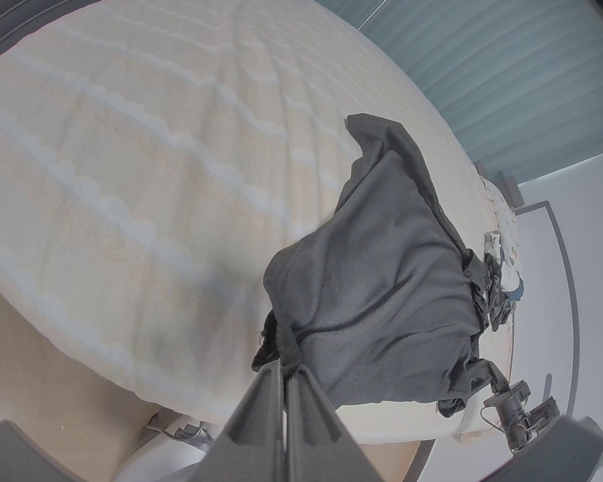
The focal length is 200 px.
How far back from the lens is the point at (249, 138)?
The camera depth at the point at (249, 138) is 17.0 centimetres.

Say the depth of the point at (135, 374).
The depth of the point at (135, 374) is 8.3 centimetres.

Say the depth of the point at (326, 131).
The point at (326, 131) lies at roughly 23.8 centimetres from the camera.

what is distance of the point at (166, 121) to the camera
From the viewpoint of this photo, the point at (166, 121) is 13.2 centimetres away.

